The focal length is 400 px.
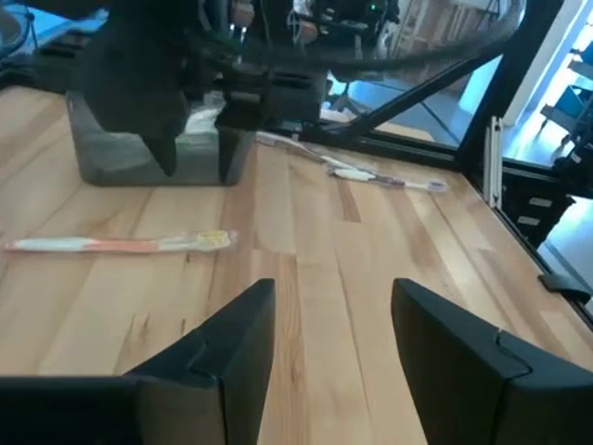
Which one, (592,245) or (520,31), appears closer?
(520,31)

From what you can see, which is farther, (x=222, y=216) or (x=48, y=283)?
(x=222, y=216)

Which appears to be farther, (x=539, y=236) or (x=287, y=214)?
(x=539, y=236)

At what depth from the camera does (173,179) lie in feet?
1.49

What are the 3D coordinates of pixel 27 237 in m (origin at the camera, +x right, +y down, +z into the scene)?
(-0.227, 0.013, 0.340)

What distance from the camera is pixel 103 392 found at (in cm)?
3.4

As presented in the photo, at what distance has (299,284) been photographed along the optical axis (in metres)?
0.37

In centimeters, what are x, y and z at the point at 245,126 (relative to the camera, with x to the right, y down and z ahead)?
(-3.2, -5.9, 24.9)

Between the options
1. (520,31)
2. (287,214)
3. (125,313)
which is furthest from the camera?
(520,31)

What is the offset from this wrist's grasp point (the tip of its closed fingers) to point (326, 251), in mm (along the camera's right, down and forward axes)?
(20, 11, 314)

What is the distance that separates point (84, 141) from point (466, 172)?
583 mm

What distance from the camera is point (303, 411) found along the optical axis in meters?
0.27

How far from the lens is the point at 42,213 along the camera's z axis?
0.37 m

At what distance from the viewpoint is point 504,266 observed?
478 millimetres

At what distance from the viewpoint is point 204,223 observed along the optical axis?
41.5cm

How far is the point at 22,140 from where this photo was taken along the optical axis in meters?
0.46

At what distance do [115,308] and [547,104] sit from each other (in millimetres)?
4803

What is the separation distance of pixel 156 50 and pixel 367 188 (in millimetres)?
413

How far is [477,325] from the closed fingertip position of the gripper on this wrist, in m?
0.04

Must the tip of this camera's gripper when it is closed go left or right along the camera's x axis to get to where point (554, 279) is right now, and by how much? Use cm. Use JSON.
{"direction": "right", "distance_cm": 29.5}

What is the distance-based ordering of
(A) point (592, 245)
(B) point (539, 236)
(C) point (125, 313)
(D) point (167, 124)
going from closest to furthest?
(D) point (167, 124) < (C) point (125, 313) < (B) point (539, 236) < (A) point (592, 245)

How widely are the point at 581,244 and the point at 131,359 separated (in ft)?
9.95

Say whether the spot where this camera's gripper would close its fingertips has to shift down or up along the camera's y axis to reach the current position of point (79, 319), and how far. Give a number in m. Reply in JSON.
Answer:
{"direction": "down", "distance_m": 0.049}

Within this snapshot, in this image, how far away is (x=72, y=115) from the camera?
15.20 inches

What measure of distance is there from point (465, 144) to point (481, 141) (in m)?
0.03

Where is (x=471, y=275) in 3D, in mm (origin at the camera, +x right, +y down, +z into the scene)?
(198, 59, 446)

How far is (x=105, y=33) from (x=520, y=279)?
47.3cm
